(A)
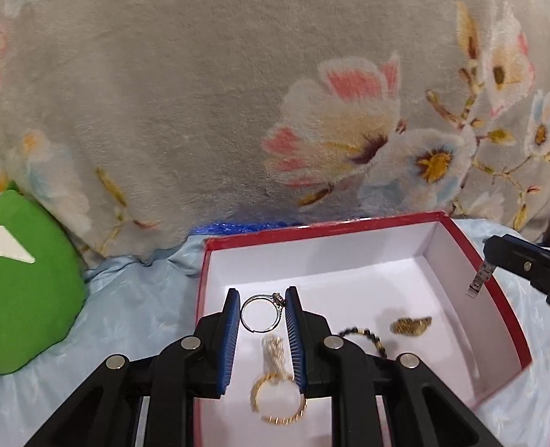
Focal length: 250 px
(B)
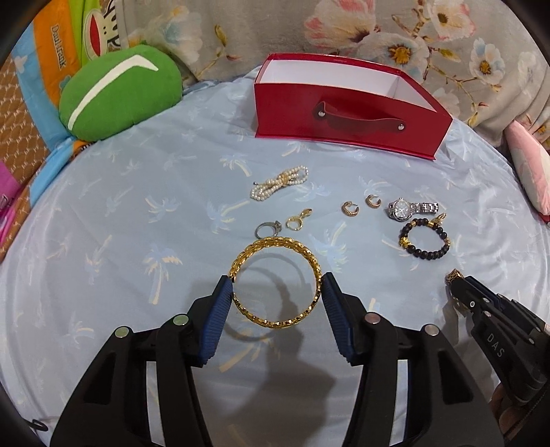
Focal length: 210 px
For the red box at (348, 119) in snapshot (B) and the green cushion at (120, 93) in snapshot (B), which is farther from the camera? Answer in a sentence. The green cushion is the more distant one.
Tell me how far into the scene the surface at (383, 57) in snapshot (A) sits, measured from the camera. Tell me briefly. Close to 21.9cm.
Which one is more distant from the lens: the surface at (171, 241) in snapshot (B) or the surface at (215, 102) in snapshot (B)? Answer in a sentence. The surface at (215, 102) in snapshot (B), it's more distant.
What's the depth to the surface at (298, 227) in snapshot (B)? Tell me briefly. About 19.4cm from the camera.
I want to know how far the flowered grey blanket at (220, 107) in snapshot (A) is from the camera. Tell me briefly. Approximately 25.5cm.
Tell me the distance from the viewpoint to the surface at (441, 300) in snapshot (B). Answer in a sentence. The camera is 14.2cm from the surface at (441, 300) in snapshot (B).
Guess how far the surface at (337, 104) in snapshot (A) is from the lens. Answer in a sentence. The depth is 26.2cm.
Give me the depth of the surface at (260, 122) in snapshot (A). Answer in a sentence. Its depth is about 27.3cm.
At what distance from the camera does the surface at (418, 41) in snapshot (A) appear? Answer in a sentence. That's 20.1cm.
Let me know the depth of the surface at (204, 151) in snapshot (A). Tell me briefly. 29.2cm or so.
